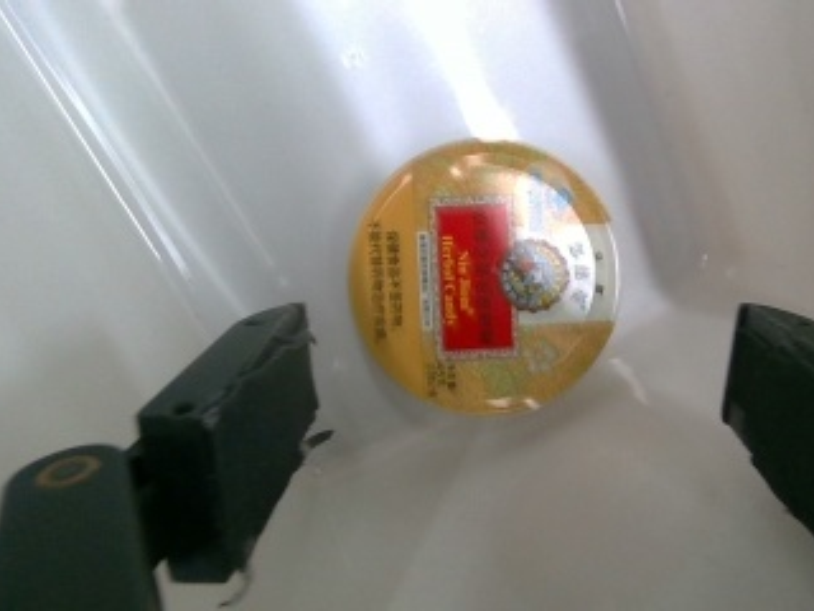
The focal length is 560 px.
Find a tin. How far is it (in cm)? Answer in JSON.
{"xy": [489, 278], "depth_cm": 14.7}
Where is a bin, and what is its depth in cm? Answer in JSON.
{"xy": [128, 192], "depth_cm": 15.0}
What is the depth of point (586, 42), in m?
0.16
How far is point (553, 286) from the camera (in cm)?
14.9
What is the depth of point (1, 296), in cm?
15.1
